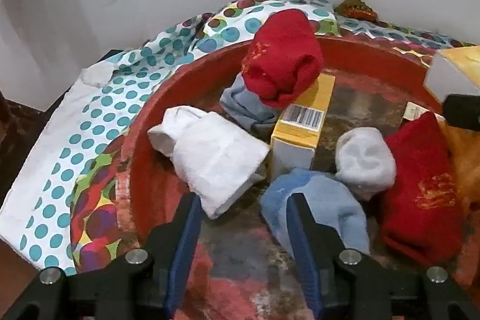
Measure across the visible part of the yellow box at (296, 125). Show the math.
Real size ≈ 2.9 cm
Opposite edges: (278, 120), (321, 132)
Size in pixels = √((321 - 278)² + (132 - 120)²) = 45 px
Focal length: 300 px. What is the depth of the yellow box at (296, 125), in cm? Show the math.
Distance from the camera = focal length × real size / size in pixels = 300 × 2.9 / 45 = 19.3 cm
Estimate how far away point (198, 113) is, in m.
0.20
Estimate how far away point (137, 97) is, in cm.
53.7
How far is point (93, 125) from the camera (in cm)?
48.2
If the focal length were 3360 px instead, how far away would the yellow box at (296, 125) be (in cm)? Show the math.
Distance from the camera = focal length × real size / size in pixels = 3360 × 2.9 / 45 = 216.5 cm
